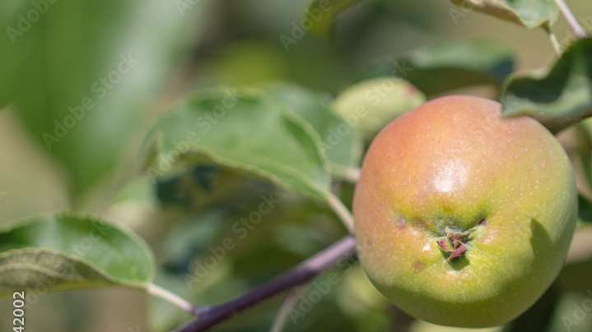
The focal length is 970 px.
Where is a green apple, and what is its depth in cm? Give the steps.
Pixel: (464, 212)
Edge pixels: (451, 325), (476, 97)
Apparent size = √((476 - 451)² + (325 - 97)²) = 229 px
Physical size ≈ 6.4 cm
Depth = focal length · physical size / apparent size = 970 · 6.4 / 229 = 27.1 cm
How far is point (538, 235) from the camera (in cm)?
26.5
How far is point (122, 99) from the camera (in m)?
0.269
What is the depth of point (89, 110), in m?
0.264
